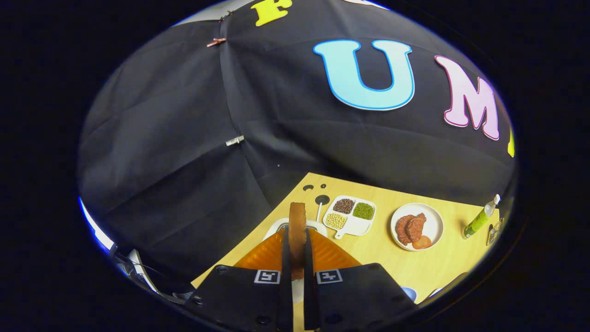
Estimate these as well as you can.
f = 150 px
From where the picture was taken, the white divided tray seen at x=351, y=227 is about 42.1 cm away.
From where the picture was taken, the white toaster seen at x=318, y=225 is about 28.9 cm away.
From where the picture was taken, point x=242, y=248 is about 40.0 cm away.
